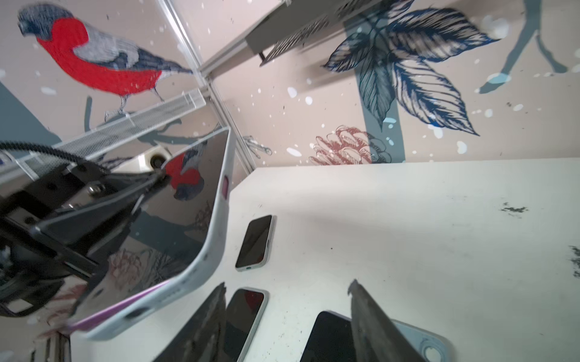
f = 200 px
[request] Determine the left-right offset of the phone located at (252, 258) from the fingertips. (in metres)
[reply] 0.081 metres to the left
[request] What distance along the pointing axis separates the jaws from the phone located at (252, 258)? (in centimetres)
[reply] 26.5 centimetres
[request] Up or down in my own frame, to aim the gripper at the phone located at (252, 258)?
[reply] down
